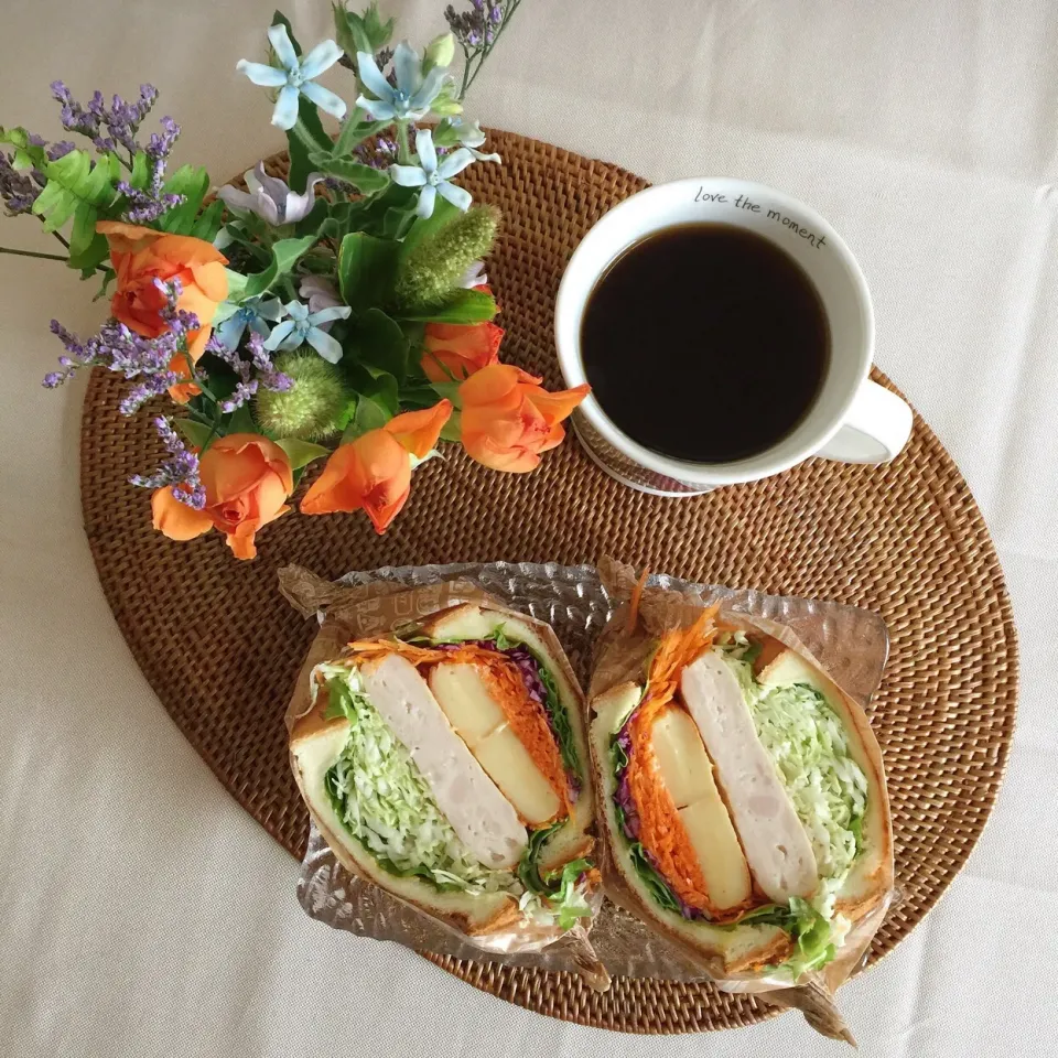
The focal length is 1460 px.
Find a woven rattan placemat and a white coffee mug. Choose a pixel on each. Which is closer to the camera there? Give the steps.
Woven rattan placemat: at (571, 522), depth ≈ 50.7 cm
White coffee mug: at (845, 306), depth ≈ 44.3 cm
Comparison: 44.3 < 50.7
Closer: white coffee mug
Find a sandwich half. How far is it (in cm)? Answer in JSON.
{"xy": [742, 802], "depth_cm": 47.2}
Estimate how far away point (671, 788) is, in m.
0.48
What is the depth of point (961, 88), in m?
0.55
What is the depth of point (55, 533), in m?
0.53
